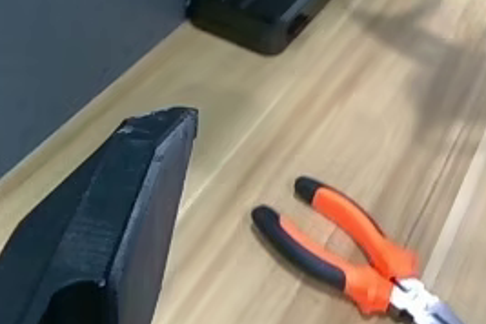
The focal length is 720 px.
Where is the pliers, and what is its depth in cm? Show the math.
Pixel: (383, 288)
Opposite edges: (362, 312), (409, 249)
Size in the image = √((409 - 362)² + (312 - 249)²) = 79 px
True size ≈ 4.5 cm
Distance from the camera = focal length · true size / size in the image = 720 · 4.5 / 79 = 41.0 cm
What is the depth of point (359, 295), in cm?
38.6
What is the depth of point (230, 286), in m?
0.387
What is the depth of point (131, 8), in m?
0.458
